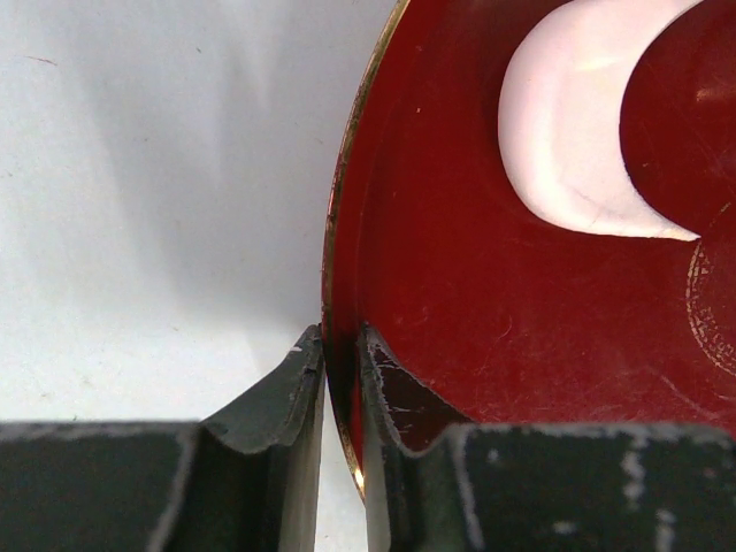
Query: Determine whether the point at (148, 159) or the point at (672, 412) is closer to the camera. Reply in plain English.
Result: Looks like the point at (148, 159).
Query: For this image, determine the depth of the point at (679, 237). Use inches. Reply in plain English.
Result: Estimated at 6.1 inches.
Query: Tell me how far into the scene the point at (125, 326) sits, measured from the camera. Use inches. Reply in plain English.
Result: Roughly 5.8 inches.
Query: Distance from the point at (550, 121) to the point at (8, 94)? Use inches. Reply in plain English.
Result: About 5.9 inches, straight-line.
